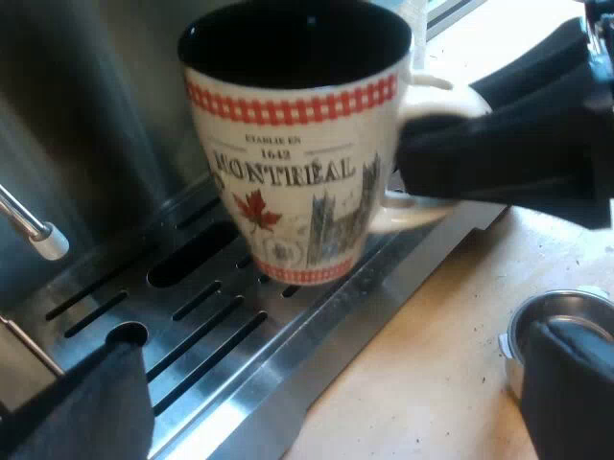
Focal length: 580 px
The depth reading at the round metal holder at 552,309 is 289 mm.
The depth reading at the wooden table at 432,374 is 305 mm.
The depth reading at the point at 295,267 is 244 mm.
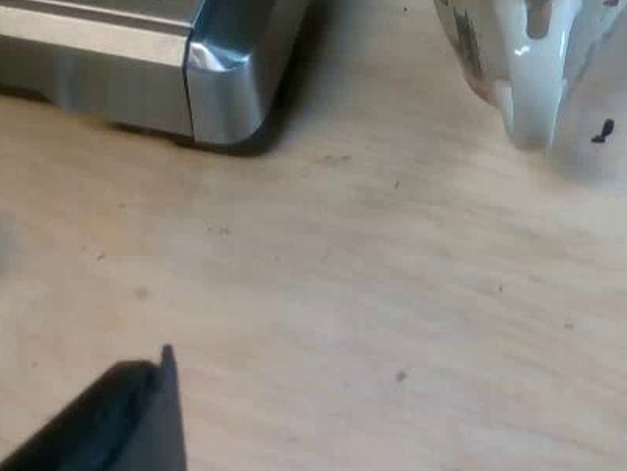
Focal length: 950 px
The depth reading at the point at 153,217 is 388 mm.
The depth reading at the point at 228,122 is 371 mm.
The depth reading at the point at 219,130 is 375 mm.
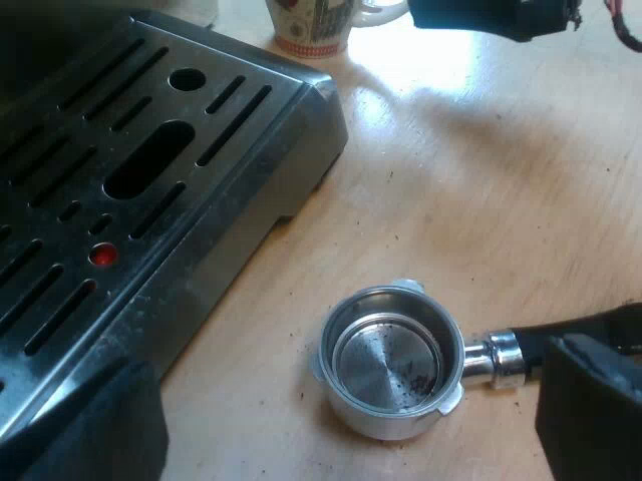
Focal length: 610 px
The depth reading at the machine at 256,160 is 285 mm.
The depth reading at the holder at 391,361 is 264 mm.
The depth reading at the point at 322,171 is 338 mm.
